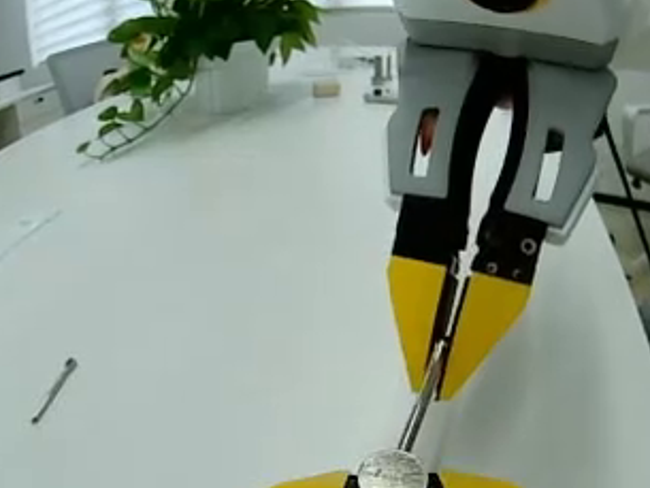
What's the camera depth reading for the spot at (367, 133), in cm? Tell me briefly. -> Approximately 60.9 cm.
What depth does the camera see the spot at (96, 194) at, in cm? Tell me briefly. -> It's roughly 49.5 cm from the lens.
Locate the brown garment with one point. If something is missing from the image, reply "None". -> None
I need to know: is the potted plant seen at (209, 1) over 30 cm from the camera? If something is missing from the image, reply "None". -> yes
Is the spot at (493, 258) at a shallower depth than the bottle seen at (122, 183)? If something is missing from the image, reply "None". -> None
